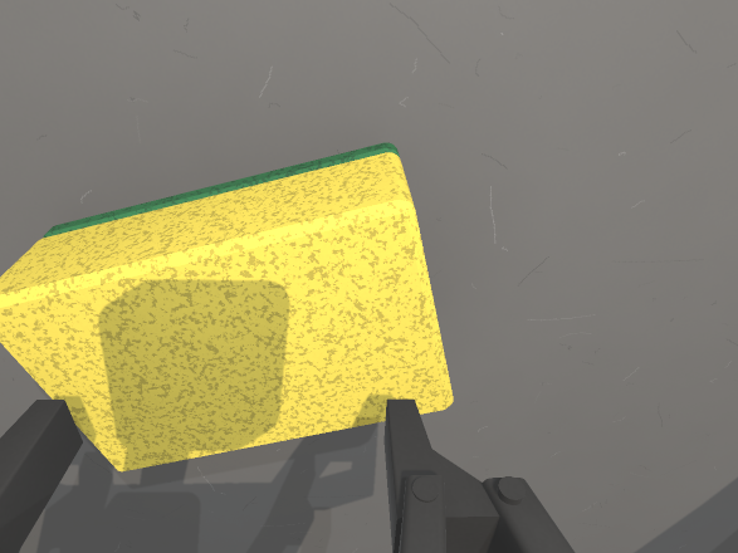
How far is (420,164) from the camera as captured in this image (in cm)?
12.2

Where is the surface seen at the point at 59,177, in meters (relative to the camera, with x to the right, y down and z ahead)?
(-0.079, -0.025, 0.119)

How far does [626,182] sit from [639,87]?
0.083ft

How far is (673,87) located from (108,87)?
0.13 m

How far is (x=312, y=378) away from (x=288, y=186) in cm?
4.6

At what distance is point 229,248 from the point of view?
0.09m

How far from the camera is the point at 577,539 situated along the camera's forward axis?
0.784ft

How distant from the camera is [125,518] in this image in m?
0.21

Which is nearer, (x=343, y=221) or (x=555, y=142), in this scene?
(x=343, y=221)

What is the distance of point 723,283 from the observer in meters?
0.15

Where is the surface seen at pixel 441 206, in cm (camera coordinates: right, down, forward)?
(2.0, -1.9, 13.0)

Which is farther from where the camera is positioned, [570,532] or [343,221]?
[570,532]

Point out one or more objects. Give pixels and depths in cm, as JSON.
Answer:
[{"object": "sponge", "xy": [231, 312], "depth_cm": 10.1}]

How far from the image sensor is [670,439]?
7.69 inches

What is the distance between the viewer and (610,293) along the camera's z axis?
15.0 cm

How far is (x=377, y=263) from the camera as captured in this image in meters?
0.10

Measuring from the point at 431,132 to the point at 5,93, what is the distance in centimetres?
10.0
